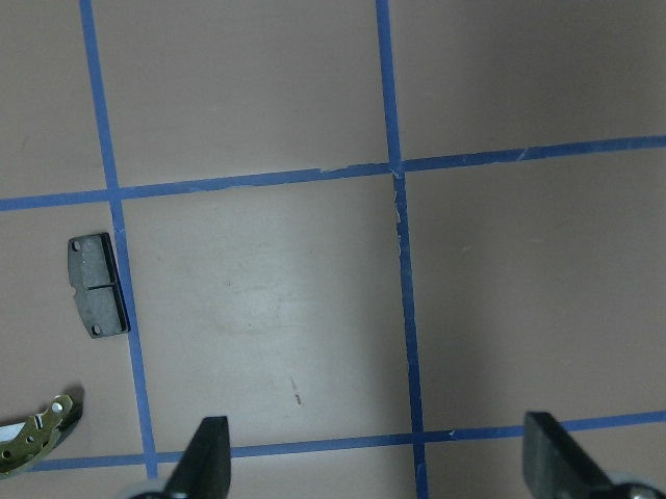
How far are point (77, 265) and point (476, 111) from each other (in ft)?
1.184

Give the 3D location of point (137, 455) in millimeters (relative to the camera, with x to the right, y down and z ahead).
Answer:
(-180, 186, 438)

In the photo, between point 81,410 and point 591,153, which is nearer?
point 591,153

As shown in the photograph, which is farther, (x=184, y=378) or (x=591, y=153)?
(x=184, y=378)

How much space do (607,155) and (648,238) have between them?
0.259ft

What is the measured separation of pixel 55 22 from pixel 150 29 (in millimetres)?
80

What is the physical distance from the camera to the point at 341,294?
0.417 meters

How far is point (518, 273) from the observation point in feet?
1.345

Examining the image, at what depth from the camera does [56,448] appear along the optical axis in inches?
17.27

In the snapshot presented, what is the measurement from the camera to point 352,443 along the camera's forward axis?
1.415ft

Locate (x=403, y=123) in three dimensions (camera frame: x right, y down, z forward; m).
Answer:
(0.056, -0.106, 0.399)

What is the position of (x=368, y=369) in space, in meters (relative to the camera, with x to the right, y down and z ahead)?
(0.029, 0.104, 0.423)

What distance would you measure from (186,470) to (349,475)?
0.357 meters

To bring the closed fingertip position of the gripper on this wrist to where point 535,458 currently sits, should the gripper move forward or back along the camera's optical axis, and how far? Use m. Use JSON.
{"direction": "back", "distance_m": 0.024}

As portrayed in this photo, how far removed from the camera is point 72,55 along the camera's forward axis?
1.313 ft

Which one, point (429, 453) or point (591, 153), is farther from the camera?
point (429, 453)

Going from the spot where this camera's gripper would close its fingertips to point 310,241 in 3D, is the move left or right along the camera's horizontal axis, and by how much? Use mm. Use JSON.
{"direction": "left", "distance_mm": 34}

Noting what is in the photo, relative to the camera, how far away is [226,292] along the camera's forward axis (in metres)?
0.419

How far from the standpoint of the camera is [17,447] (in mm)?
419

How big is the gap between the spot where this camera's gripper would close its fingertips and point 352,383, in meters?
0.271

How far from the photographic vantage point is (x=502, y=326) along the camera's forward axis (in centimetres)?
41.6

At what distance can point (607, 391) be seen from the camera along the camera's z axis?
1.376 ft

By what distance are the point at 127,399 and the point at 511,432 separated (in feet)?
1.125

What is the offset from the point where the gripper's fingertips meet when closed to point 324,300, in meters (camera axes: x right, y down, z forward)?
(-0.022, -0.015, 0.257)

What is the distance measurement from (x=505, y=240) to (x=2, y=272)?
0.436 meters
